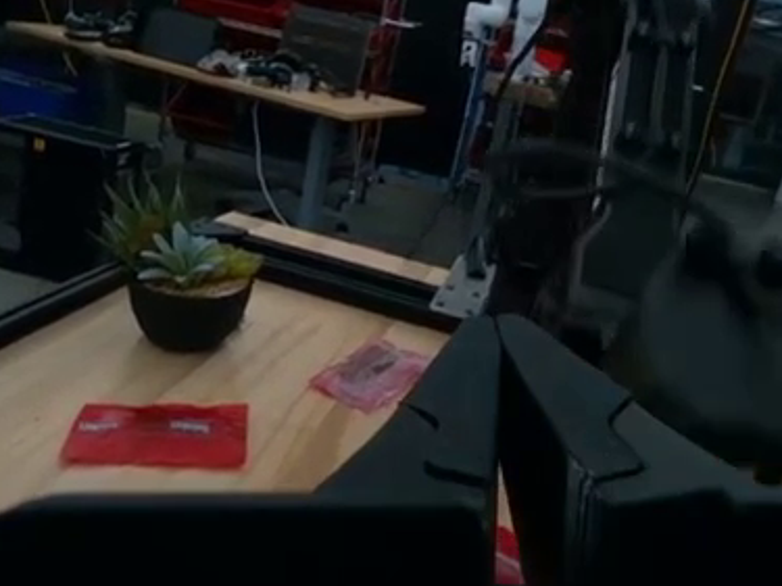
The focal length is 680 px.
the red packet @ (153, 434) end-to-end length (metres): 0.111
